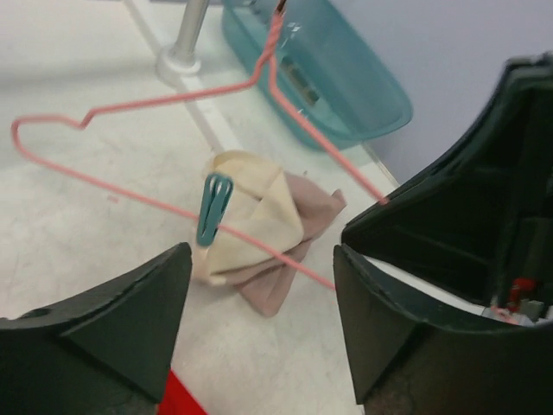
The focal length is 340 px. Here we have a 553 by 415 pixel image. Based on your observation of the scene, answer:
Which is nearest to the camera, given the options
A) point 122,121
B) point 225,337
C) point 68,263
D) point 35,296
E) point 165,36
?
point 35,296

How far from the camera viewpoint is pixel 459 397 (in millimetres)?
55

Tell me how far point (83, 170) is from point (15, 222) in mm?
79

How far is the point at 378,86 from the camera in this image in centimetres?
61.0

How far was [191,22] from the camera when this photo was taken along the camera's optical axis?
1.350 ft

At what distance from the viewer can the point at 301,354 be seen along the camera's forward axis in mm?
352

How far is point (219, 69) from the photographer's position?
1.733 feet

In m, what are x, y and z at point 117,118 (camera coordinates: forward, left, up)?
(0.393, 0.184, 0.109)

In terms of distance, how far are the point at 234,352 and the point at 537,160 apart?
0.285 m

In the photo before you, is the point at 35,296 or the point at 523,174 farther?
the point at 35,296

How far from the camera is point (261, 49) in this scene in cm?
48.0

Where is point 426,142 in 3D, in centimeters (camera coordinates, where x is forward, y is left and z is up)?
(61.8, -27.7, 12.6)

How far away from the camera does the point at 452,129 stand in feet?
1.909

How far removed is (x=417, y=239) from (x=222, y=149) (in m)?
0.303

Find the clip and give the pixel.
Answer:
(212, 207)

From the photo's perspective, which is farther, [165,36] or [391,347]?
[165,36]

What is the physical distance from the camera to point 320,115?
1.958ft

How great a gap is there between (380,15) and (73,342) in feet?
2.267
